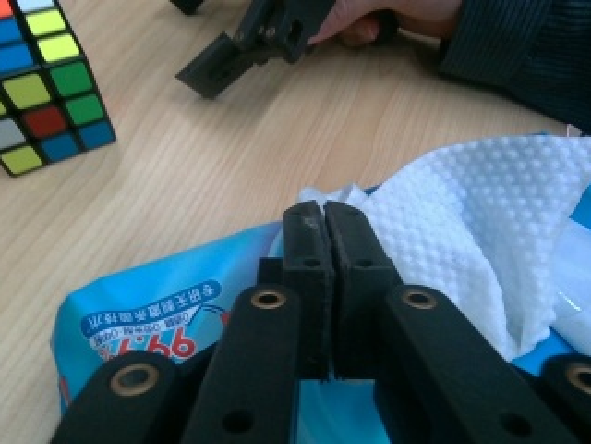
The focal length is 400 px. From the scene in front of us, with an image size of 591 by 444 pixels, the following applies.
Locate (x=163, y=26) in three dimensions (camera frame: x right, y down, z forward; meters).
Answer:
(-0.090, -0.133, 0.269)

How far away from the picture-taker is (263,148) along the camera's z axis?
0.749 ft

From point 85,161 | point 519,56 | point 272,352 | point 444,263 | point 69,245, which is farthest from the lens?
point 519,56

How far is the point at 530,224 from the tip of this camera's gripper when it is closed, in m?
0.064

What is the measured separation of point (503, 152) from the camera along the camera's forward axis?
12.4 centimetres

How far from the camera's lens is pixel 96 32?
0.849 ft

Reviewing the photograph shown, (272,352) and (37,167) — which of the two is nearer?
(272,352)

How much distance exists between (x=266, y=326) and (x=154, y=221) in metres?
0.148

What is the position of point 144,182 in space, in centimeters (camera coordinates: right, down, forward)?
(-7.9, -2.1, 20.7)

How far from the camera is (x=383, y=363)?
79mm

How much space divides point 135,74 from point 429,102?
18.8cm

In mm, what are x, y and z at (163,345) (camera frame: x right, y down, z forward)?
(-36, 33, 107)

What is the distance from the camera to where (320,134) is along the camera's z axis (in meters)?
0.239

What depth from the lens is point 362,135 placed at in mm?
243

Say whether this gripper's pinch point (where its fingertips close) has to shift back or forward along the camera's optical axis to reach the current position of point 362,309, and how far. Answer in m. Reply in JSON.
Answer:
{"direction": "back", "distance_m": 0.033}

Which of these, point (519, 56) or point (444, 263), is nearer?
point (444, 263)

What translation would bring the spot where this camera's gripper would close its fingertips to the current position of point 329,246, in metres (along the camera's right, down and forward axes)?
(0.002, -0.002, -0.019)

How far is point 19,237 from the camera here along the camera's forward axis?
184mm

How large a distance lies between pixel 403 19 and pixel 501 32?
0.190 ft

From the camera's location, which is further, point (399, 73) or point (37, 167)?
point (399, 73)

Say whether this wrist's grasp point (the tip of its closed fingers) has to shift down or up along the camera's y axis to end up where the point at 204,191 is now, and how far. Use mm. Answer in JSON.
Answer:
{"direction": "up", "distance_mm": 24}

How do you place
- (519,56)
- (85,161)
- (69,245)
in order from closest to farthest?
(69,245), (85,161), (519,56)

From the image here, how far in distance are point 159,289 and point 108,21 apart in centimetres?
23.1

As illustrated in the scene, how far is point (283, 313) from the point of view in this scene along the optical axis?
0.070m

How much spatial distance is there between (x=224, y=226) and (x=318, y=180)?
2.30 inches

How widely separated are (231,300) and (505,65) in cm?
23.5

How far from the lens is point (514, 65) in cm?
25.2
